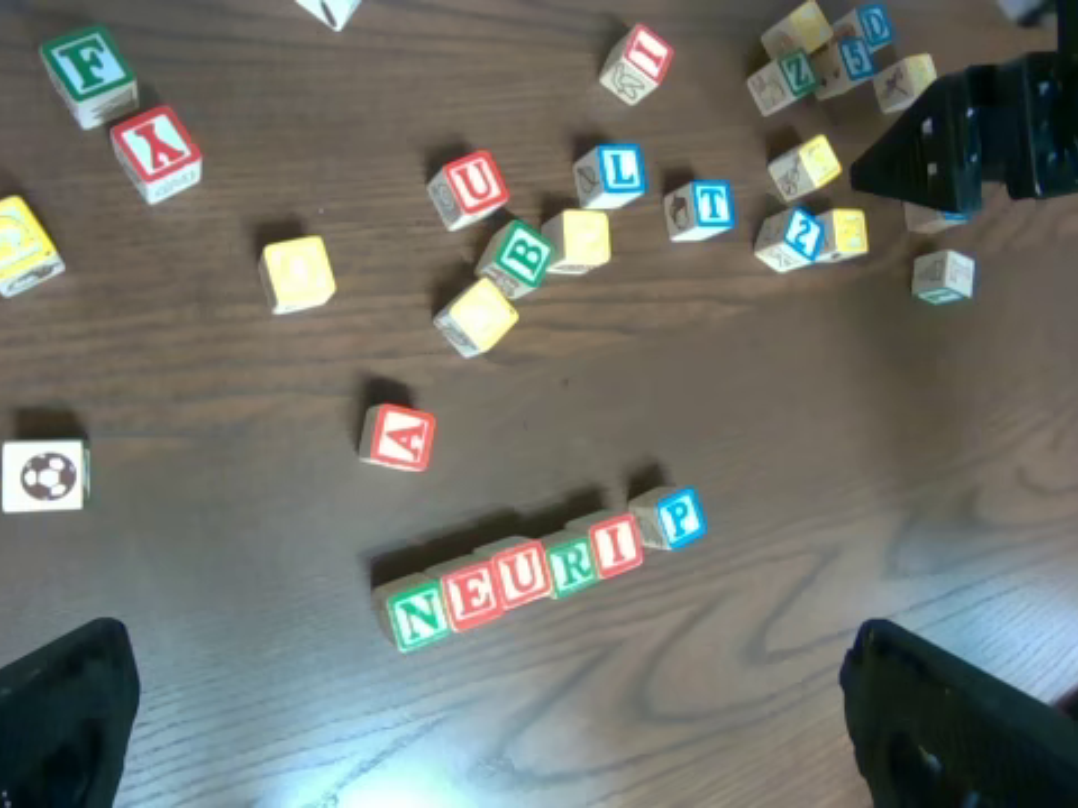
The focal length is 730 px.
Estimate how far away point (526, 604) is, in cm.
42.9
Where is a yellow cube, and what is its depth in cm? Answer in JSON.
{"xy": [295, 270], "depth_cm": 36.4}
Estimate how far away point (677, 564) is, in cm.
47.1
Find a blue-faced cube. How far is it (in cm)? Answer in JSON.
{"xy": [609, 176], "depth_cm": 43.6}
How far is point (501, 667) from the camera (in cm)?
42.0
